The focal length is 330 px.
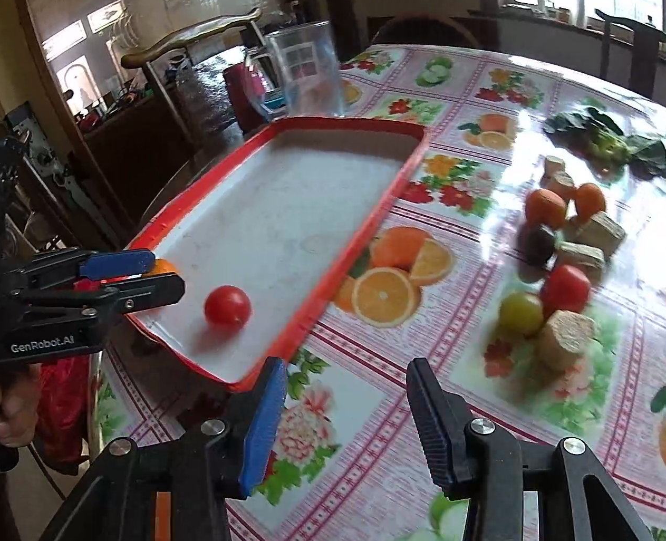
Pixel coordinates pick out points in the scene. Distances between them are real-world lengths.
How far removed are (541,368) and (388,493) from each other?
10.8cm

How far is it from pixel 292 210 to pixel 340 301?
0.117 metres

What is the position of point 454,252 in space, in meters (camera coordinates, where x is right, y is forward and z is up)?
(0.087, 0.221, 0.013)

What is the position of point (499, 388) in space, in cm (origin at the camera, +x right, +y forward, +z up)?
(8.9, 15.0, -6.4)

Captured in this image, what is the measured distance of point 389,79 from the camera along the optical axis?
1.451 feet

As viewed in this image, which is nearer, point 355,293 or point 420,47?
point 355,293

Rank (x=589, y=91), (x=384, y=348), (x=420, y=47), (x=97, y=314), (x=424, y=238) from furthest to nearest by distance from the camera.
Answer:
(x=420, y=47) → (x=589, y=91) → (x=424, y=238) → (x=384, y=348) → (x=97, y=314)

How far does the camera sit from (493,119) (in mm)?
339

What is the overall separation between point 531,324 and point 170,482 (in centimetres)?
17.9

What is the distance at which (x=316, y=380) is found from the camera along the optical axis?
0.588 ft

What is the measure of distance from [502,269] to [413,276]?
0.209 feet

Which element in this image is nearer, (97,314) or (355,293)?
(97,314)

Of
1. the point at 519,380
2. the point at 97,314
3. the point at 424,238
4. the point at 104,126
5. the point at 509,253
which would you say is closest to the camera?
the point at 97,314

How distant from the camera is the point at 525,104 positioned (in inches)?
13.33

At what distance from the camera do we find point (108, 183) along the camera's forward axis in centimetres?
99.9

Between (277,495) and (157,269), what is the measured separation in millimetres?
191

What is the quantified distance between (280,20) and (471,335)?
159.4 centimetres

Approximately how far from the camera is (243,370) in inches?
7.57

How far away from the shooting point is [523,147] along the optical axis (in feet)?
0.970

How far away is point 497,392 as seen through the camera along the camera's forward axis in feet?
0.491

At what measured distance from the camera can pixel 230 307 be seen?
0.647ft

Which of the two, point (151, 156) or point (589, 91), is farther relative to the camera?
point (151, 156)

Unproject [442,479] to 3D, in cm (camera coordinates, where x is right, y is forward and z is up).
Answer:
(2.7, 6.5, -5.1)
